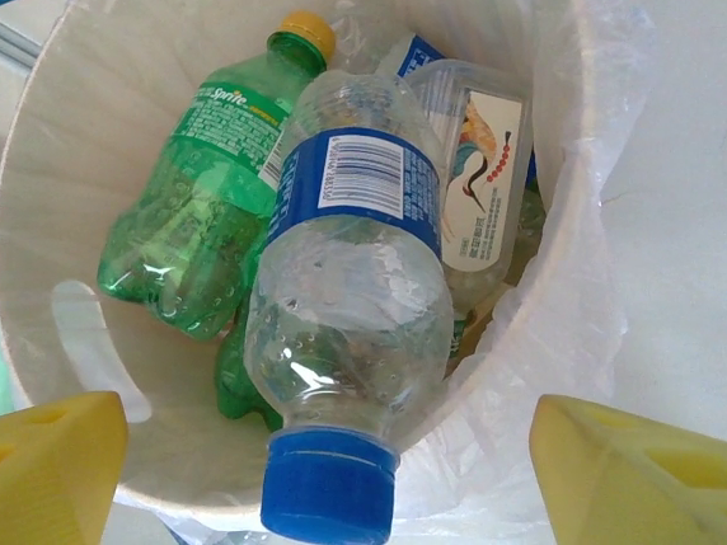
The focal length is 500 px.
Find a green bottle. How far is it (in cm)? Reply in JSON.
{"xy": [181, 252], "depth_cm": 21.3}
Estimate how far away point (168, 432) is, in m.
0.217
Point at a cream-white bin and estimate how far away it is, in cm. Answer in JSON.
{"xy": [176, 8], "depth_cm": 25.5}
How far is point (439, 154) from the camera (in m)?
0.187
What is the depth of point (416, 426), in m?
0.129
